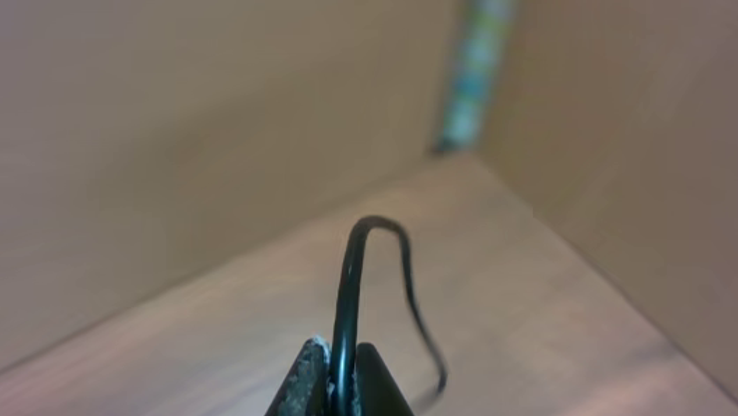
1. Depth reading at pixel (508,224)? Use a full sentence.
From the lens, pixel (508,224) is about 0.644 metres away.
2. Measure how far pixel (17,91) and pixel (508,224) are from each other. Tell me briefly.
Straight-line distance, pixel (17,91) to pixel (508,224): 0.570 metres.
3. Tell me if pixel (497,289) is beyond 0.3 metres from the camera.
Yes.
